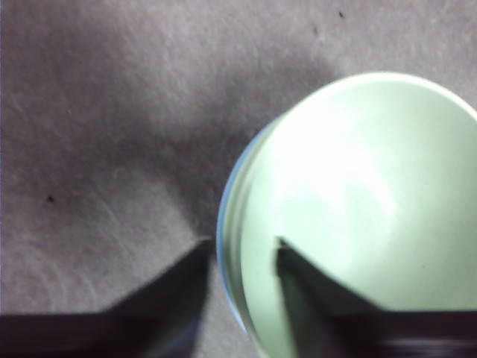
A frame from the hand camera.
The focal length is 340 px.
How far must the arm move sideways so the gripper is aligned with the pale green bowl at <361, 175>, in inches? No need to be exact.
Right by 3 inches
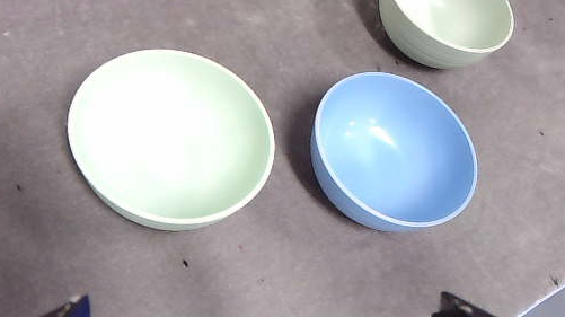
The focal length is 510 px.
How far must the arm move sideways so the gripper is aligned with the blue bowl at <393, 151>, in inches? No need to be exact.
Right by 4 inches
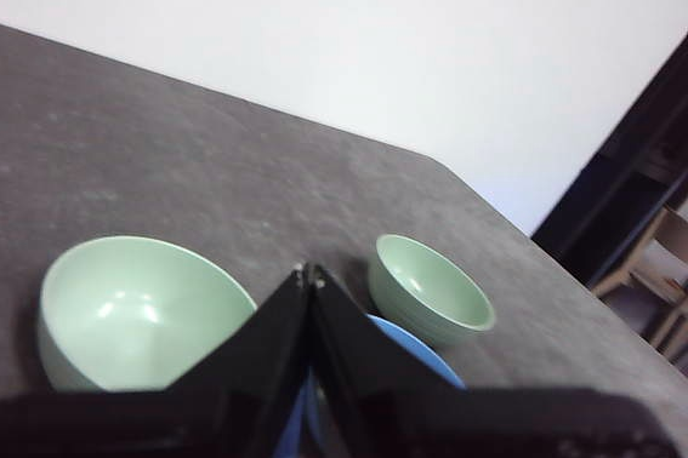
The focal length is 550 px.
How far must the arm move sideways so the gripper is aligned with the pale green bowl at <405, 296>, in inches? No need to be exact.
Right by 4 inches
